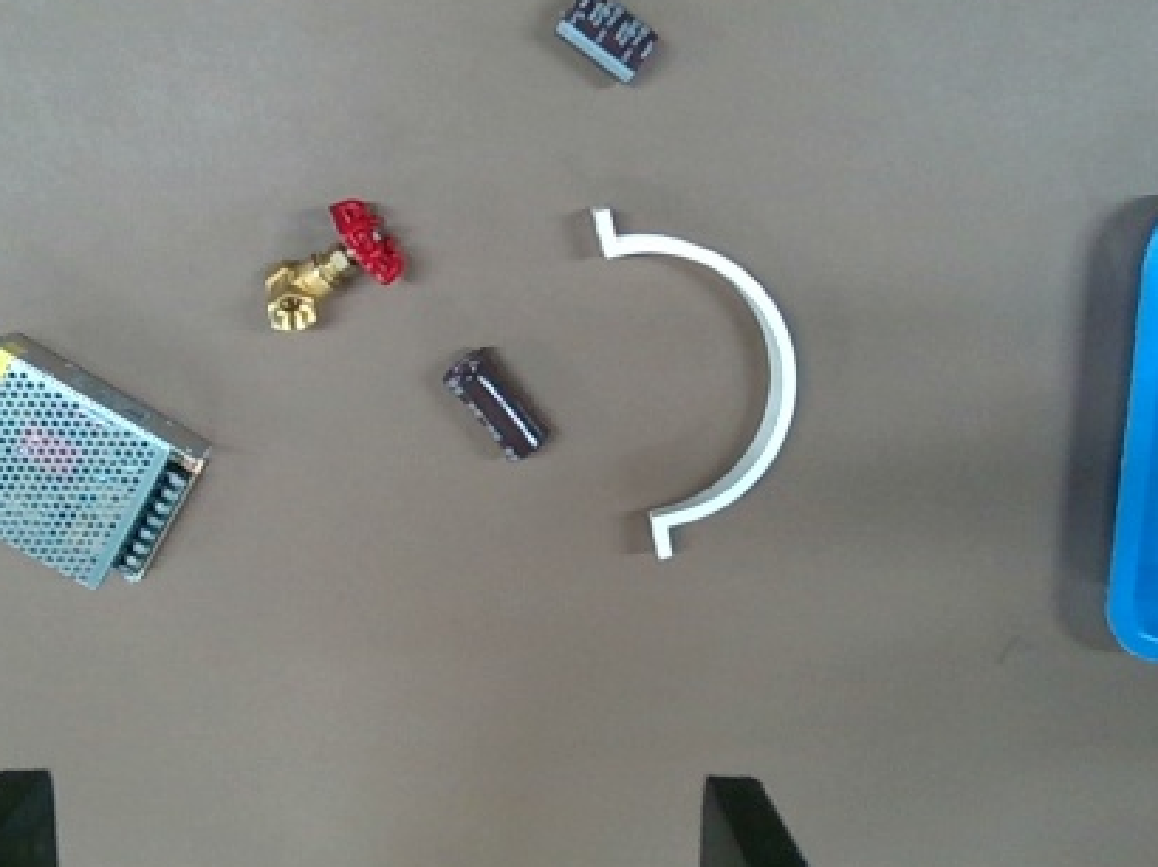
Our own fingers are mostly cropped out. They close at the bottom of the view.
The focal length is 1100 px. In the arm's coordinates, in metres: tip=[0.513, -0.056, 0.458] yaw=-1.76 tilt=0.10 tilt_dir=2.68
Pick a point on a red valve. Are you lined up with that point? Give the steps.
Red valve: at (371, 247)
Where the gripper would land: (449, 389)
Offset right in the picture ≈ -0.038 m
Offset up in the picture ≈ 0.078 m
Picture right, in the arm's axes = (cos(yaw), sin(yaw)) = (cos(-1.76), sin(-1.76)) = (-0.188, -0.982)
Picture up, in the arm's axes = (-sin(yaw), cos(yaw)) = (0.982, -0.188)
Move = offset right × picture right + offset up × picture up = -0.038 × (-0.188, -0.982) + 0.078 × (0.982, -0.188) = (0.084, 0.023) m
Target = tip + move = (0.513, -0.056) + (0.084, 0.023) = (0.597, -0.033) m
Length of the move = √(0.084² + 0.023²) = 0.087 m
Lined up (within 0.02 m)? 0.087 ≥ 0.02, so no
